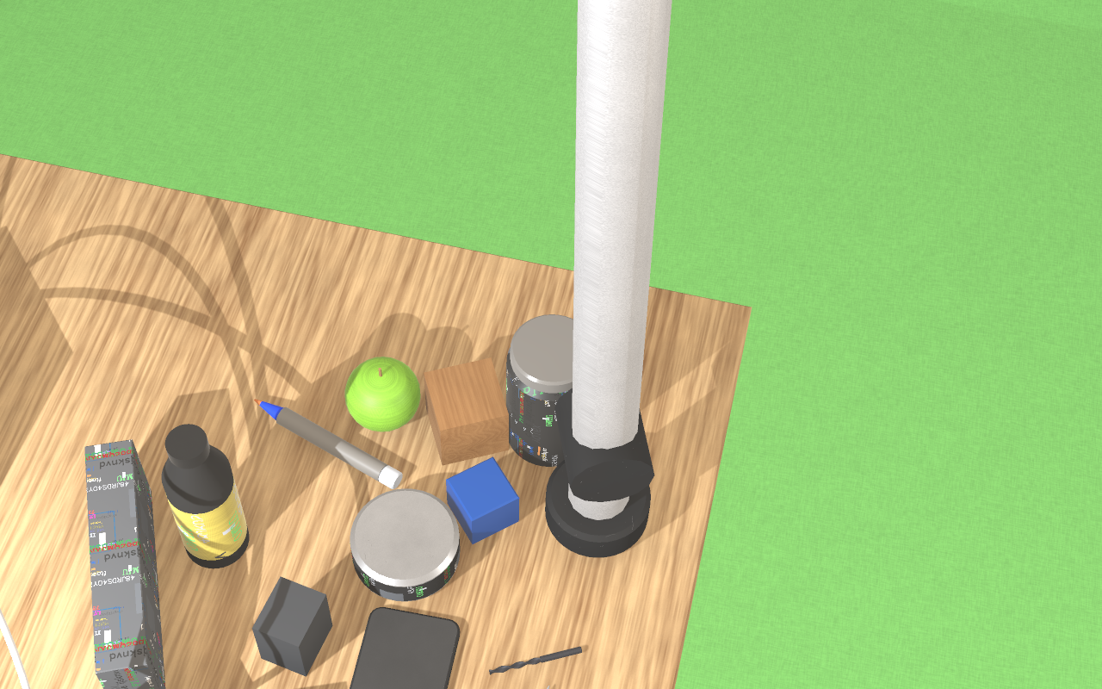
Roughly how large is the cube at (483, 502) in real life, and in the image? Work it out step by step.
Actual size ~ 5.5 cm
Edge pixels: (467, 469), (498, 531)
Size in the image = sqrt((498 - 467)**2 + (531 - 469)**2) = 69 px
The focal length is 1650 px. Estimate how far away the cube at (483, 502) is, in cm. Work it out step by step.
Distance = focal length * actual size / size in the image = 1650 * 5.5 / 69 = 131.5 cm
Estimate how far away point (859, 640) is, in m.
2.06
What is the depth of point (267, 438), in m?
1.36
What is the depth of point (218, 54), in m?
2.57
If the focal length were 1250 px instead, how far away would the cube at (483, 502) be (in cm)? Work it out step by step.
Distance = focal length * actual size / size in the image = 1250 * 5.5 / 69 = 99.6 cm
